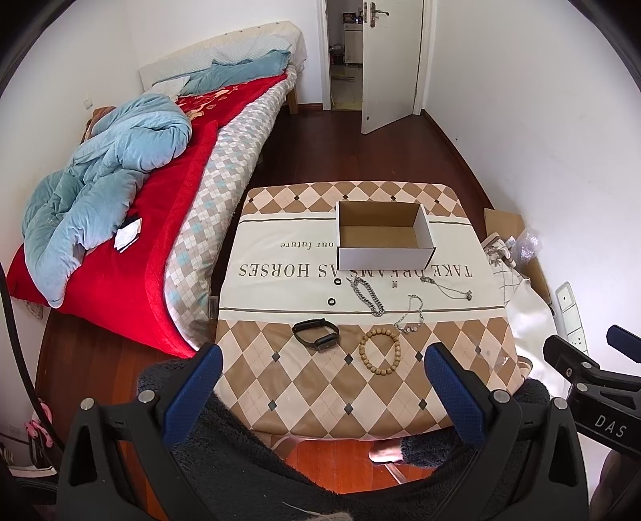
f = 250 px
The cloth-covered table at (321,385) lies at roughly 14.2 inches from the camera.
Between the black wristband at (317,335) and the bed at (132,209), the greater distance from the camera belongs to the bed.
Between the open cardboard box at (383,237) and pixel (459,125), the one more in the foreground is the open cardboard box at (383,237).
Taking depth into account, the black wristband at (317,335) and the cloth-covered table at (321,385) are 3.4 inches apart.
